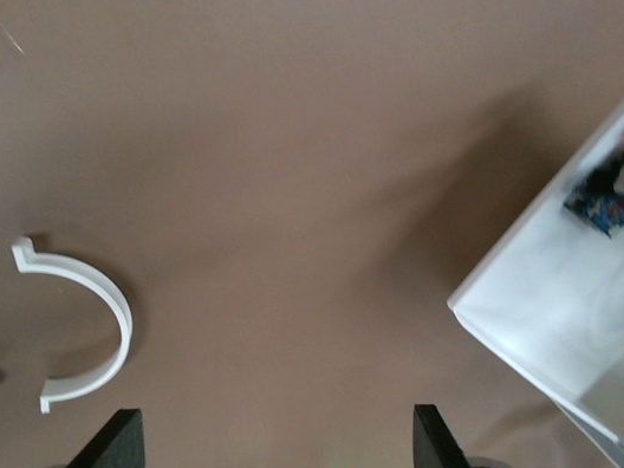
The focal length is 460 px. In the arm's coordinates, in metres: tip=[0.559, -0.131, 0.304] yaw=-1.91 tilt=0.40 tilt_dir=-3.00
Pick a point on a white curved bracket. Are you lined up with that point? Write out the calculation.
White curved bracket: at (31, 262)
Going straight down, the gripper lands at: (236, 176)
Gap right in the image ≈ -0.192 m
Gap up in the image ≈ -0.062 m
Image right, in the arm's axes = (cos(yaw), sin(yaw)) = (cos(-1.91), sin(-1.91)) = (-0.333, -0.943)
Image up, in the arm's axes = (-sin(yaw), cos(yaw)) = (0.943, -0.333)
Move = gap right × image right + gap up × image up = -0.192 × (-0.333, -0.943) + (-0.062) × (0.943, -0.333) = (0.005, 0.202) m
New position = tip + move = (0.559, -0.131) + (0.005, 0.202) = (0.564, 0.071) m
Length of the move = √(0.005² + 0.202²) = 0.202 m
Lined up (within 0.02 m)? 0.202 ≥ 0.02, so no
